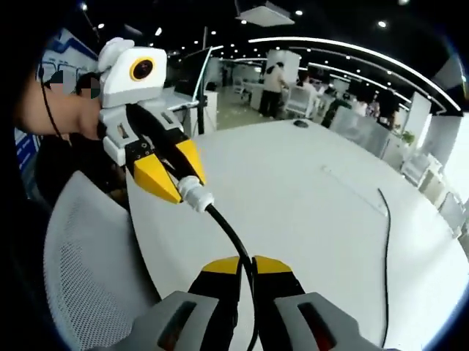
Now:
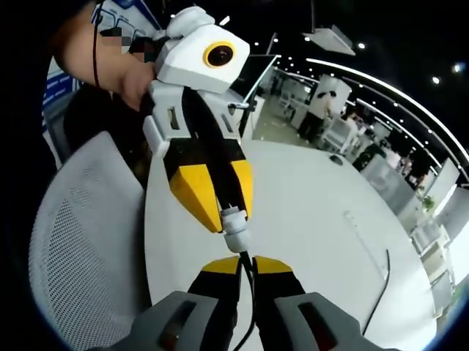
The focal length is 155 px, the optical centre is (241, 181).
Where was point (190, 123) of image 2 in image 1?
[136, 129]
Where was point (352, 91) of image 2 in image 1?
[302, 57]
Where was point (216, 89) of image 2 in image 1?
[150, 95]
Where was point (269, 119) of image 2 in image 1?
[228, 109]
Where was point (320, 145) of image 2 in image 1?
[284, 117]
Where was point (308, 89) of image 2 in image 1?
[259, 69]
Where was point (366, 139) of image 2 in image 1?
[328, 97]
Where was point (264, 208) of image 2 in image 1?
[239, 188]
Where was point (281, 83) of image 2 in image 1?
[231, 72]
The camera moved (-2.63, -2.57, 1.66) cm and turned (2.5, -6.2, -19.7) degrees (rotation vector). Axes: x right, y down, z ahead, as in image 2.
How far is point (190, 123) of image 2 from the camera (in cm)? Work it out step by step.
Same point in image 1: (136, 129)
Lens distortion: too large to triangulate
Estimated depth ≈ 11.2 cm
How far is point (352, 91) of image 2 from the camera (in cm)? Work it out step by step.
Same point in image 1: (302, 57)
Lens distortion: too large to triangulate
Estimated depth ≈ 354.8 cm
